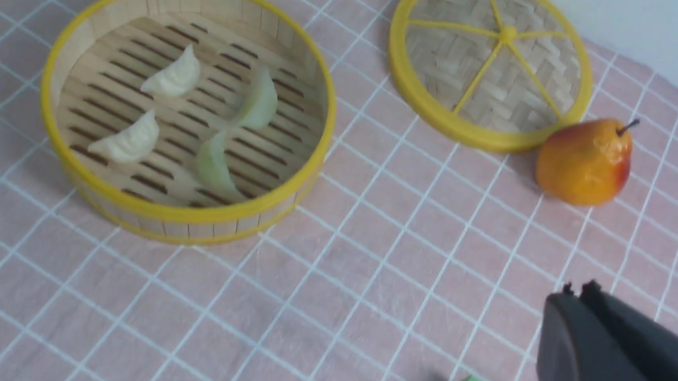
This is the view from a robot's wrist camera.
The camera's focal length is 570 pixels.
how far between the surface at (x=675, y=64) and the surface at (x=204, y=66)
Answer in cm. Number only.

50.3

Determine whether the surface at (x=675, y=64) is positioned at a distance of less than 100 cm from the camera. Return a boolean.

true

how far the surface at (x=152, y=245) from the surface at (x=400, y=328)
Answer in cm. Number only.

21.3

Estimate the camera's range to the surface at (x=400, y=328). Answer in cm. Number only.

47.1

